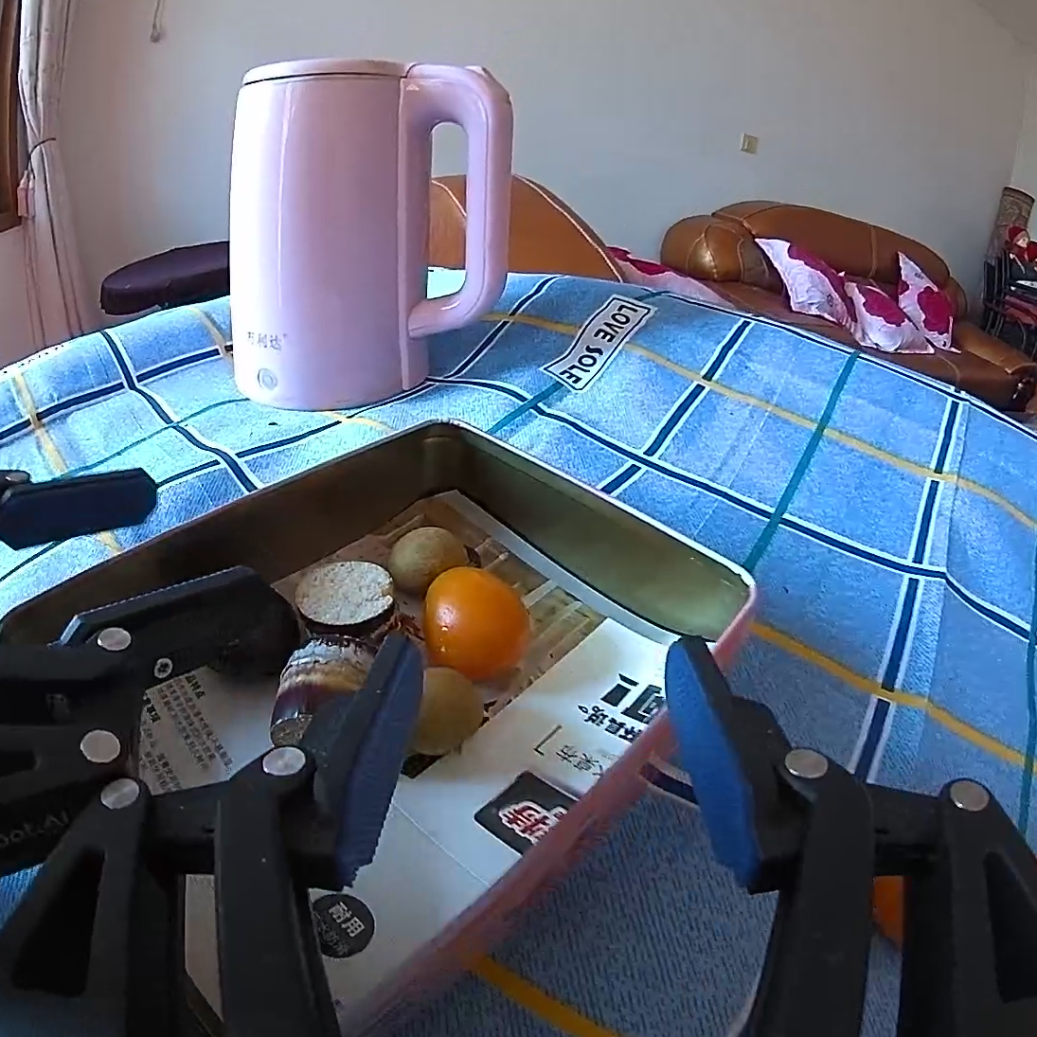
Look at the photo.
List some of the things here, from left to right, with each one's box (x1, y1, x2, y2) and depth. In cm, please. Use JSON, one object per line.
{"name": "pink electric kettle", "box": [230, 60, 512, 410], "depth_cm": 27.6}
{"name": "wrapped round snack", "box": [271, 636, 374, 746], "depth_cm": 14.5}
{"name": "wrapped round snack", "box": [295, 561, 395, 635], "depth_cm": 17.2}
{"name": "round brown fruit", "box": [387, 527, 469, 594], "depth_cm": 20.2}
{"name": "round brown fruit", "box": [411, 667, 483, 756], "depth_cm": 15.7}
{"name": "orange fruit", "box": [423, 566, 531, 681], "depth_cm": 17.5}
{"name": "brown leather sofa", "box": [428, 175, 618, 280], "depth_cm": 107.8}
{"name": "pink floral pillow", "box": [607, 247, 734, 309], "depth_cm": 133.3}
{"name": "pink floral pillow", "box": [756, 239, 854, 332], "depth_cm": 193.1}
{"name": "pink floral pillow", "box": [846, 280, 935, 353], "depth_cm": 202.4}
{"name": "pink floral pillow", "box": [897, 253, 955, 350], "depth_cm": 230.3}

